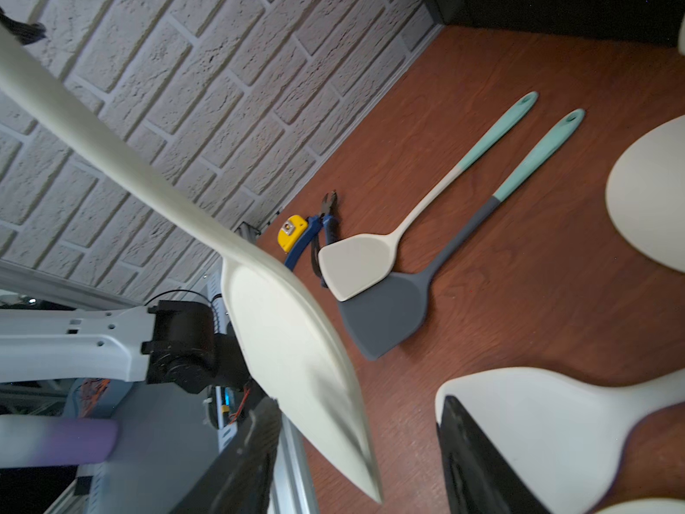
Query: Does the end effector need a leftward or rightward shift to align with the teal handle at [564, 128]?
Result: Going by the photo, right.
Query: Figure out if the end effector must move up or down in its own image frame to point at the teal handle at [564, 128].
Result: Up from the camera's view.
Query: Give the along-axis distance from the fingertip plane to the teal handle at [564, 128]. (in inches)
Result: 9.7 inches.
